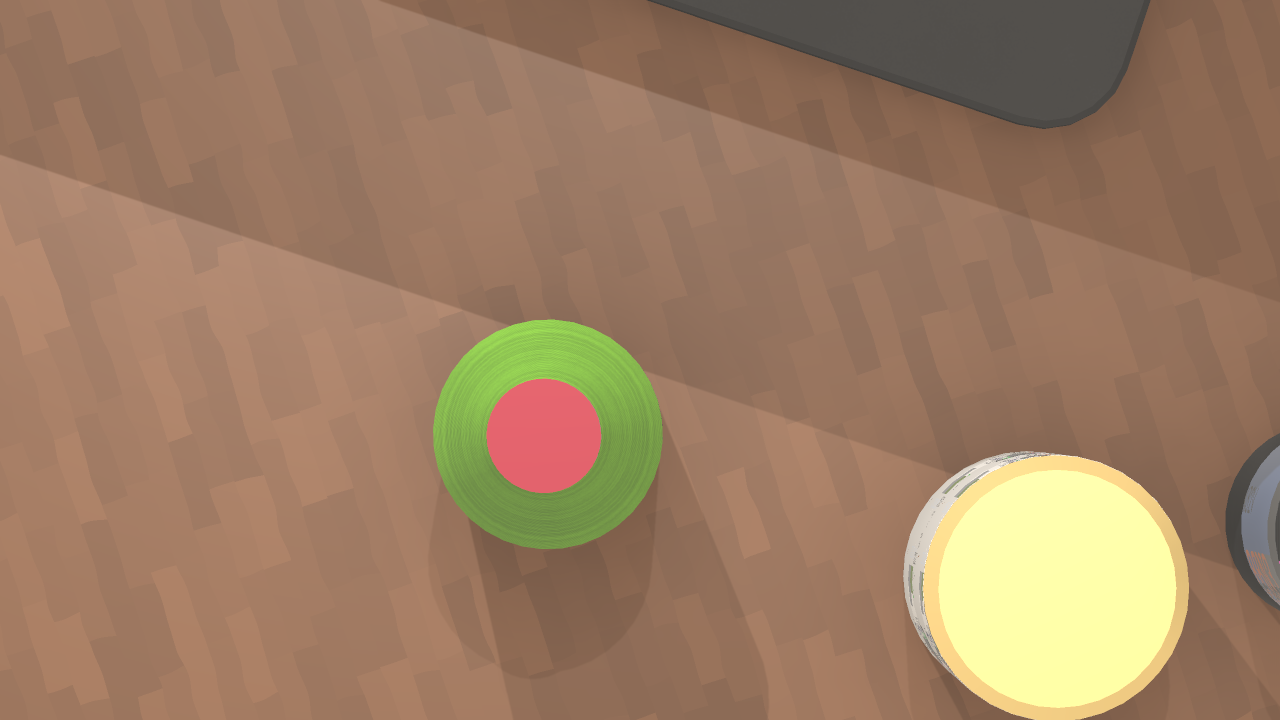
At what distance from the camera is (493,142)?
1.457 m

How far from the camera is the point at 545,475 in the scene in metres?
1.270

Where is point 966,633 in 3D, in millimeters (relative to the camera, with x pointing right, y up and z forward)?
(91, -76, 1345)

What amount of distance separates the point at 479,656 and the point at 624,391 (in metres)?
0.170

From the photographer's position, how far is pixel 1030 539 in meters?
1.345

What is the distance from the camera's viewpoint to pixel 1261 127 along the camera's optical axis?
4.779 ft

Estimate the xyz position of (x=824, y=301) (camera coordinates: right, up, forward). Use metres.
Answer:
(0.055, 0.018, 1.456)

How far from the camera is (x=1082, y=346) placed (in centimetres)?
145.6

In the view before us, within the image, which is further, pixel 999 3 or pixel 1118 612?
pixel 999 3

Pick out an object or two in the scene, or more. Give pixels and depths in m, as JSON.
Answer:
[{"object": "can", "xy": [1047, 584], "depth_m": 1.345}]

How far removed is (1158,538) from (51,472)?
0.339 metres

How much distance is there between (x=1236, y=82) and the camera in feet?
4.779

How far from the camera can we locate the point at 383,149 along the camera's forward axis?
1.457 metres

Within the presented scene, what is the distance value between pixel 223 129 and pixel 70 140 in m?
0.046

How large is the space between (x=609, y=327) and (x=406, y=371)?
62mm

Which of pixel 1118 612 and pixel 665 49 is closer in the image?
pixel 1118 612

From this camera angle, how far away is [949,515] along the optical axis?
1349 millimetres

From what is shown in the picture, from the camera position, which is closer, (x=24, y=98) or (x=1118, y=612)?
(x=1118, y=612)
